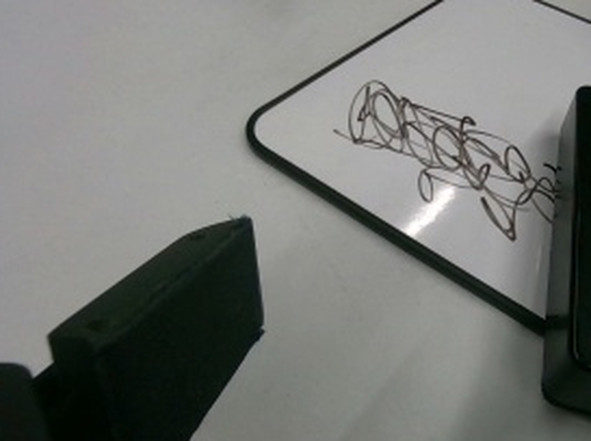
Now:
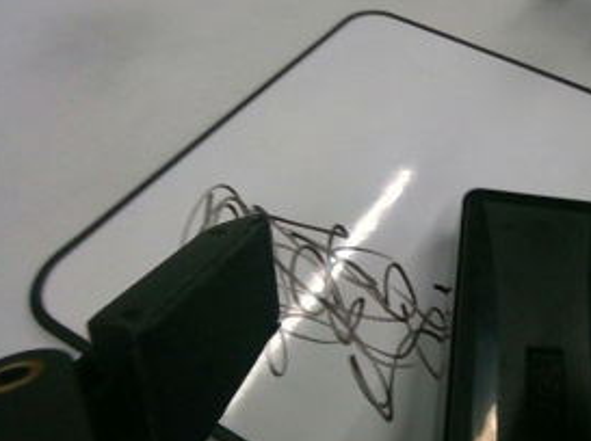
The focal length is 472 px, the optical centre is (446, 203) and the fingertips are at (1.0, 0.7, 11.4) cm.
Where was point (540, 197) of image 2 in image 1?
out of view
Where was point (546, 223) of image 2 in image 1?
out of view
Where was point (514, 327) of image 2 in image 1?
out of view
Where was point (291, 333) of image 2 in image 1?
[434, 177]
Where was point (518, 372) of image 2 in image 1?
out of view
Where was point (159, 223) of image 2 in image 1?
[331, 99]
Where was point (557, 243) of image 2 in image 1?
out of view
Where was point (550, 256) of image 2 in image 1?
out of view
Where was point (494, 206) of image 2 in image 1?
out of view
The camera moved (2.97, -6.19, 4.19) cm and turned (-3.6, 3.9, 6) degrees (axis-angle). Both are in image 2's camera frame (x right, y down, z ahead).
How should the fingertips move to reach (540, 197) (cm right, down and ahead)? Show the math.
Same point in image 1: out of view, so can't triangulate
Depth by eye ~ 15.2 cm
Right of the camera = (x - centre x) * depth / focal length = (540 - 446) * 15.2 / 472 = 3.0 cm
Down from the camera = (y - centre y) * depth / focal length = (197 - 203) * 15.2 / 472 = -0.2 cm
Offset = (right, down, depth) - fingertips = (3.0, -0.2, 15.2) - (1.0, 0.7, 11.4) = (2.0, -0.9, 3.8) cm
Between the fingers? no
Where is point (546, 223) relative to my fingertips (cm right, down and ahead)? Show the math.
Same point in image 1: out of view, so can't triangulate
Depth by eye ~ 14.6 cm
Right of the camera = (x - centre x) * depth / focal length = (546 - 446) * 14.6 / 472 = 3.1 cm
Down from the camera = (y - centre y) * depth / focal length = (223 - 203) * 14.6 / 472 = 0.6 cm
Offset = (right, down, depth) - fingertips = (3.1, 0.6, 14.6) - (1.0, 0.7, 11.4) = (2.1, -0.1, 3.2) cm
Between the fingers? no
